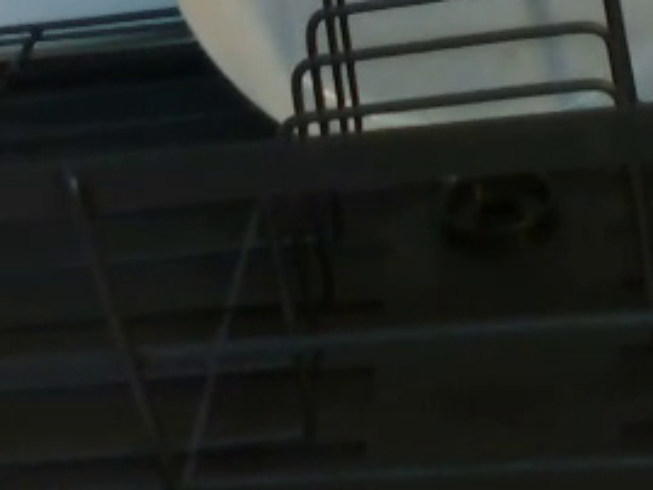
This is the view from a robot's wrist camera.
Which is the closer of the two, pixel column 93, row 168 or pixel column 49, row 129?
pixel column 93, row 168
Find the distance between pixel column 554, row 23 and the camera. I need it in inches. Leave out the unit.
16.6
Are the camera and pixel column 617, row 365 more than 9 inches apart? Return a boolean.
True
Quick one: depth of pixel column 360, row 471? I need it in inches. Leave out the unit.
13.5
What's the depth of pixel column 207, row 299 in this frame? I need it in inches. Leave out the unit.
16.4
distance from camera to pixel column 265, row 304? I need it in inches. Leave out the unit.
16.1
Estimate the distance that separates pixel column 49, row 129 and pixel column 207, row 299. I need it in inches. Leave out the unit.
5.0
